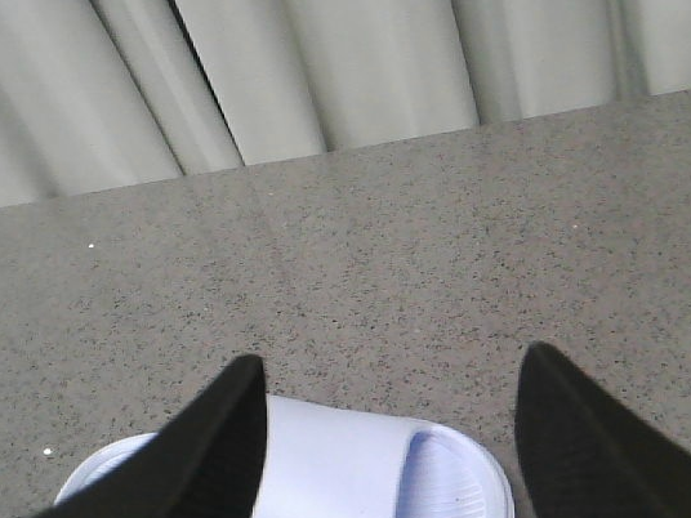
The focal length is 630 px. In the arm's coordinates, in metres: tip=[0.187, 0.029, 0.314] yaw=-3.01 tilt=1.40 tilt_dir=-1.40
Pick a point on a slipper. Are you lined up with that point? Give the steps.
Slipper: at (353, 478)
Going straight down, the gripper lands: below the picture
Error right in the picture ~ -0.057 m
Error up in the picture ~ 0.103 m
Picture right, in the arm's axes = (cos(yaw), sin(yaw)) = (cos(-3.01), sin(-3.01)) = (-0.991, -0.131)
Picture up, in the arm's axes = (-sin(yaw), cos(yaw)) = (0.131, -0.991)
Move = error right * picture right + error up * picture up = -0.057 * (-0.991, -0.131) + 0.103 * (0.131, -0.991) = (0.070, -0.095) m
New position = tip + move = (0.187, 0.029) + (0.070, -0.095) = (0.257, -0.066) m
Distance to move = sqrt(0.070**2 + (-0.095)**2) = 0.118 m
Lined up (within 0.02 m)? 0.118 >= 0.02, so no
